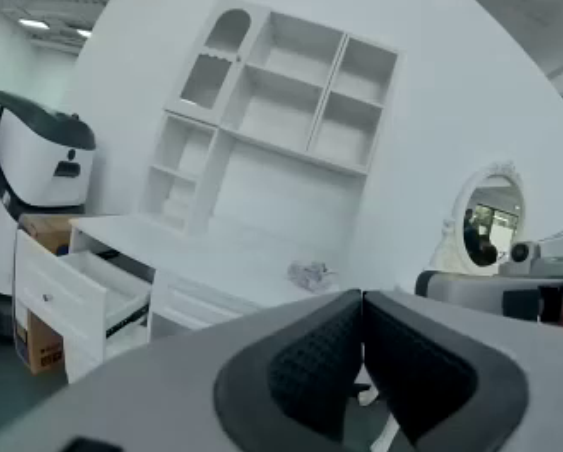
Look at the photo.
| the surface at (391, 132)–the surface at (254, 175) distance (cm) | 76 |
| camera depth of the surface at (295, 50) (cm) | 123 |
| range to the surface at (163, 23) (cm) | 134 |
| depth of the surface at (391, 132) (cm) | 121 |
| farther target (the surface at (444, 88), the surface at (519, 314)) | surface at (444, 88) |
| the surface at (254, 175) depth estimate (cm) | 135 |
